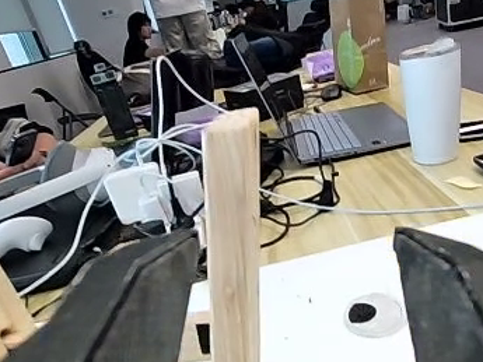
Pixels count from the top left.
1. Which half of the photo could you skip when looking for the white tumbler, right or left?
left
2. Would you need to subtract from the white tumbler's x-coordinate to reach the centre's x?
yes
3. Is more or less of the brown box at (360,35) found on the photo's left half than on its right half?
less
